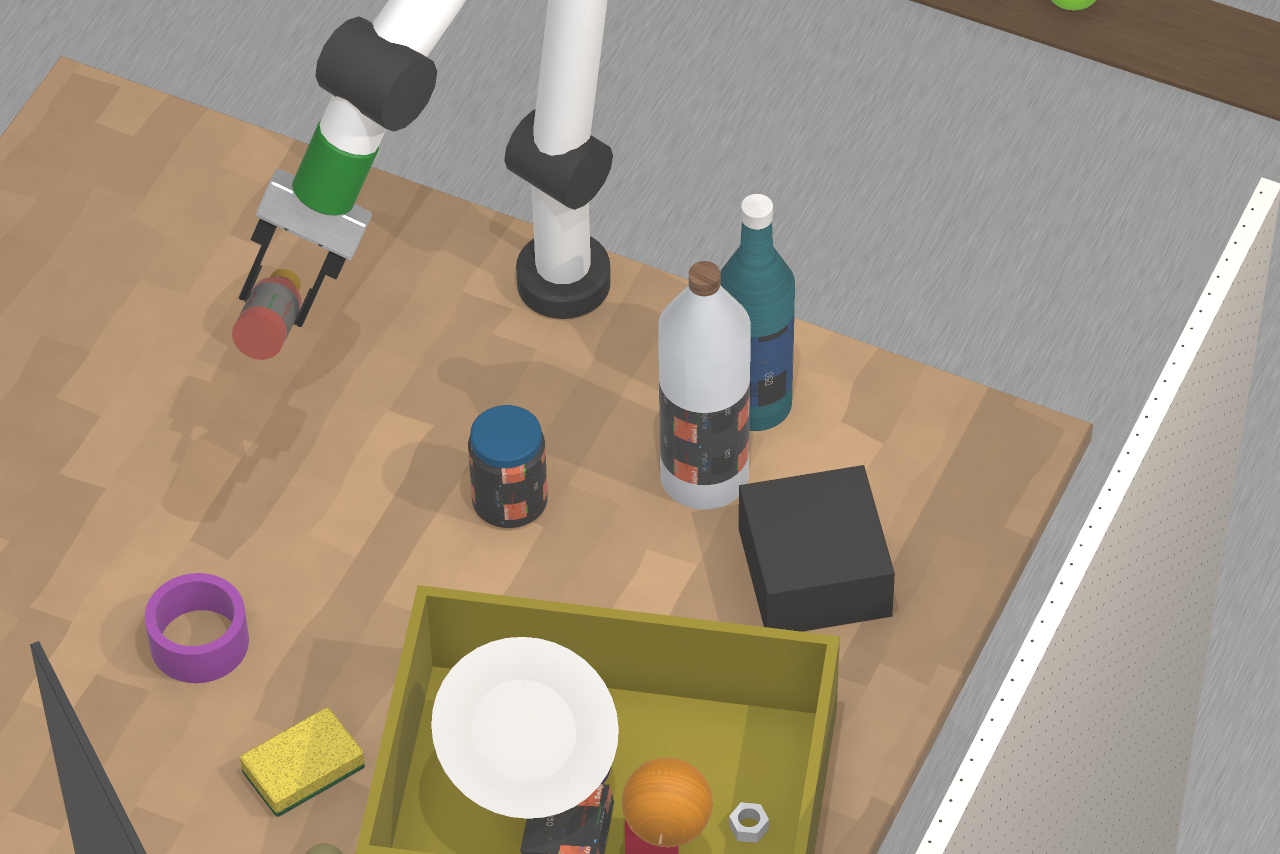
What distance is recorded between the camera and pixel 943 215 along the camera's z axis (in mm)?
5657

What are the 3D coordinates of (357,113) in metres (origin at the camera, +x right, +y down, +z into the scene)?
(-0.250, -0.277, 3.834)

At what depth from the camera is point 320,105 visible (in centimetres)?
578.8

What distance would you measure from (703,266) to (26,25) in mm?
2072

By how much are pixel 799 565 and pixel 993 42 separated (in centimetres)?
185.5

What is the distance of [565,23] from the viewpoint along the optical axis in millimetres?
4141

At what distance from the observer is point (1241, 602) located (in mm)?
5272

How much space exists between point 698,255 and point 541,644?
1668mm

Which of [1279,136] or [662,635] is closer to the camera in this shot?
[662,635]

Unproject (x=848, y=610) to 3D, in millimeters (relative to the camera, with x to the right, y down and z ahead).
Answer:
(200, 176, 4165)

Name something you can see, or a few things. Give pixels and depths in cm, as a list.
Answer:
- nut [749,831]: 401.7 cm
- box [816,550]: 414.8 cm

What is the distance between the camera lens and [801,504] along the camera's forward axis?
164.64 inches

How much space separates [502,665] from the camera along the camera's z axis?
13.147 ft

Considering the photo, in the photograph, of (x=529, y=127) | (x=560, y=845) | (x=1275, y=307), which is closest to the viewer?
(x=560, y=845)

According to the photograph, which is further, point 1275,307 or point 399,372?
point 1275,307

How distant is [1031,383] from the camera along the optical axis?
5484 millimetres

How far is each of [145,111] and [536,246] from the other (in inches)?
19.65

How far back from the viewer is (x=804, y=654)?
4043 millimetres
